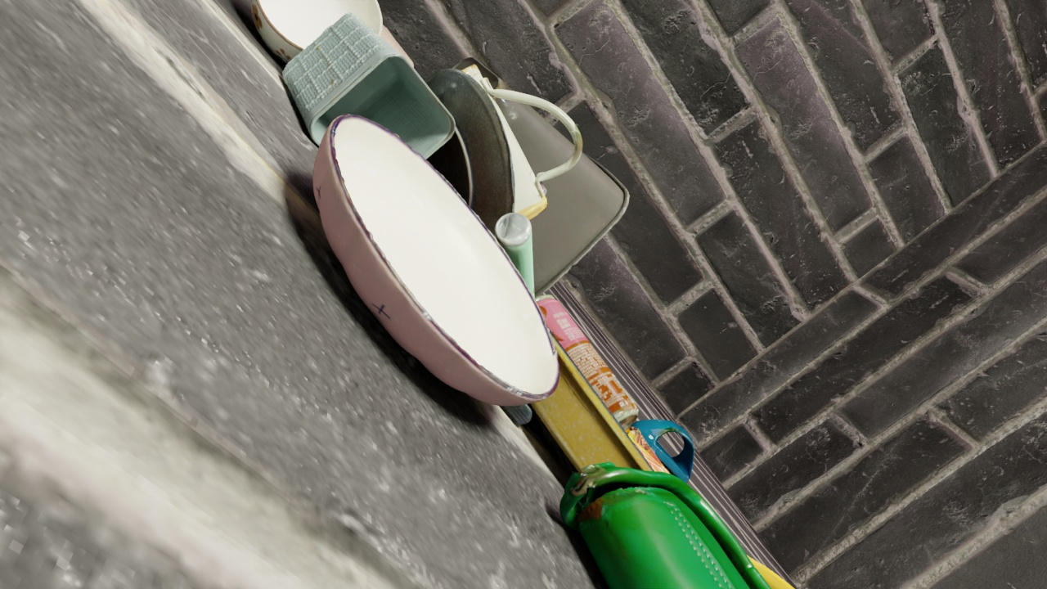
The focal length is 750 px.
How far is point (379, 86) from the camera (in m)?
0.55
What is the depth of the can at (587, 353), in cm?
72.5
